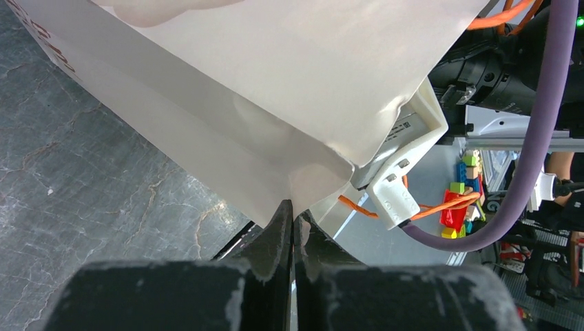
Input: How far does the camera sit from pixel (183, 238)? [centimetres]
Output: 33 cm
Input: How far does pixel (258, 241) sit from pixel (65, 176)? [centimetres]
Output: 25 cm
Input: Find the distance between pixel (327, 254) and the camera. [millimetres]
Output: 80 mm
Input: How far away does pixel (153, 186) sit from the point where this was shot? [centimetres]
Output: 30 cm
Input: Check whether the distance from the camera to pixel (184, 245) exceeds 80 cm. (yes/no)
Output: no
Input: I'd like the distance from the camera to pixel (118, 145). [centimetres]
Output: 28 cm
